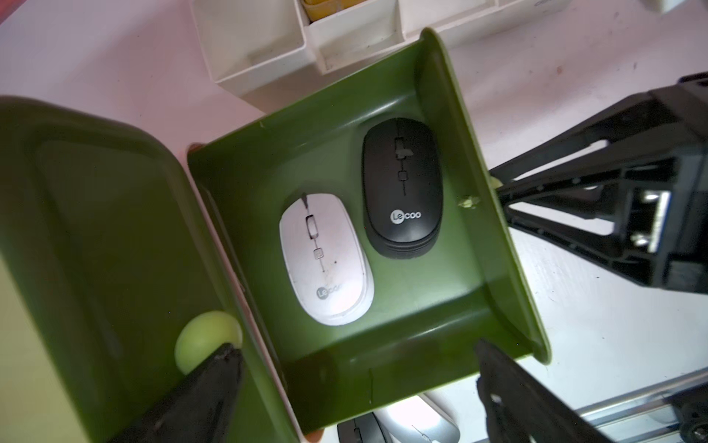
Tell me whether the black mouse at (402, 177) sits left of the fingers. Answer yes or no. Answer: No.
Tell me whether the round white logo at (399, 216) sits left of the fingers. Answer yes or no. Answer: No.
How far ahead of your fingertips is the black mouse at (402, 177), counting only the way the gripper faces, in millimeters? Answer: 105 mm.
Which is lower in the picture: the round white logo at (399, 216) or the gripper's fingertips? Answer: The gripper's fingertips.
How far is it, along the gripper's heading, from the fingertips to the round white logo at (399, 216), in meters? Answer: 0.093 m.
